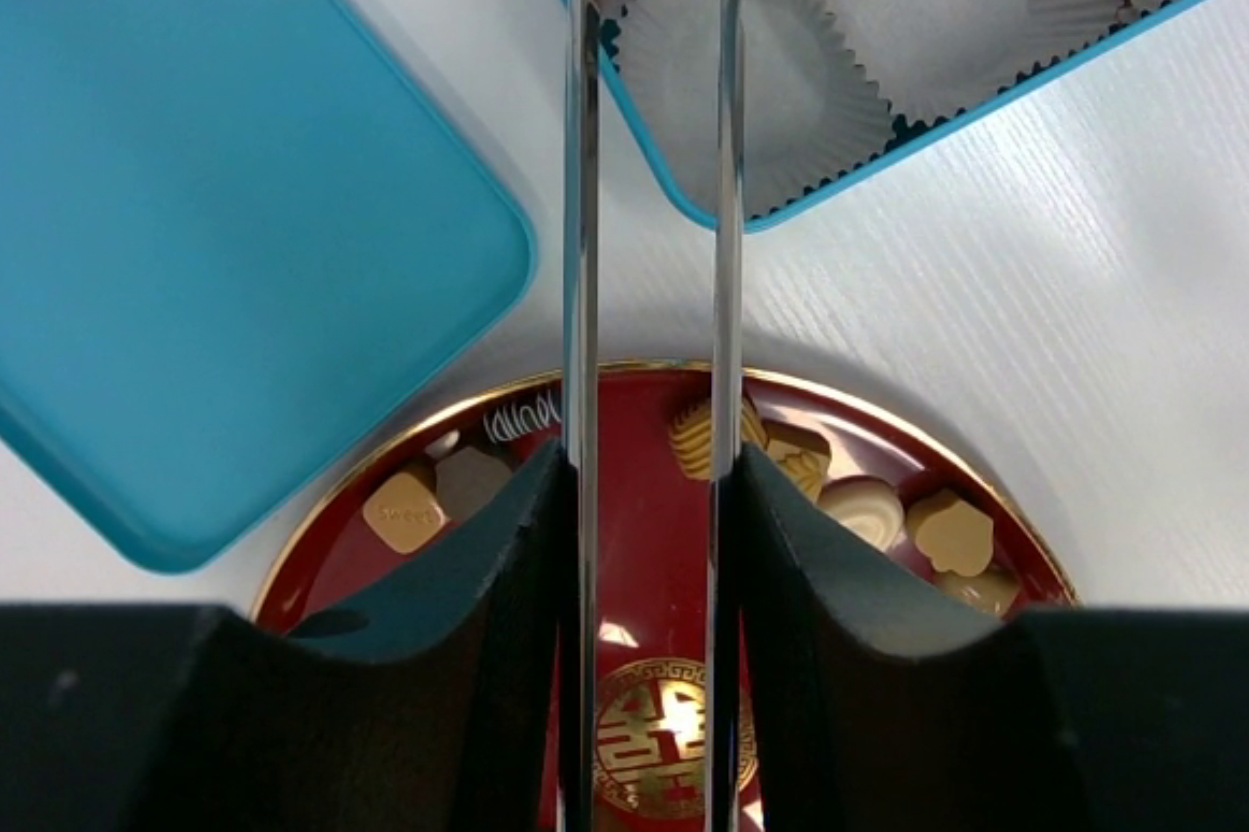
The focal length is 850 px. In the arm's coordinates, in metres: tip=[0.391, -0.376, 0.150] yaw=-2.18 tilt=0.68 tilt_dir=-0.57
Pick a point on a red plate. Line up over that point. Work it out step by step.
Red plate: at (654, 510)
Spot straight below the gripper: (665, 337)
Error right in the image ~ -0.003 m
Error up in the image ~ -0.060 m
Image right, in the arm's axes = (cos(yaw), sin(yaw)) = (cos(-2.18), sin(-2.18)) = (-0.572, -0.820)
Image up, in the arm's axes = (-sin(yaw), cos(yaw)) = (0.820, -0.572)
Move = error right * image right + error up * image up = -0.003 * (-0.572, -0.820) + (-0.060) * (0.820, -0.572) = (-0.047, 0.037) m
Target = tip + move = (0.391, -0.376) + (-0.047, 0.037) = (0.344, -0.339) m
Length of the move = sqrt((-0.047)**2 + 0.037**2) = 0.060 m
Lined up before moving (within 0.02 m)? 0.060 >= 0.02, so no
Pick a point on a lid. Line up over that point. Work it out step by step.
Lid: at (243, 237)
Spot straight below the gripper: (665, 337)
Error right in the image ~ -0.137 m
Error up in the image ~ 0.032 m
Image right, in the arm's axes = (cos(yaw), sin(yaw)) = (cos(-2.18), sin(-2.18)) = (-0.572, -0.820)
Image up, in the arm's axes = (-sin(yaw), cos(yaw)) = (0.820, -0.572)
Move = error right * image right + error up * image up = -0.137 * (-0.572, -0.820) + 0.032 * (0.820, -0.572) = (0.105, 0.094) m
Target = tip + move = (0.391, -0.376) + (0.105, 0.094) = (0.496, -0.282) m
Length of the move = sqrt(0.105**2 + 0.094**2) = 0.141 m
Lined up before moving (within 0.02 m)? 0.141 >= 0.02, so no
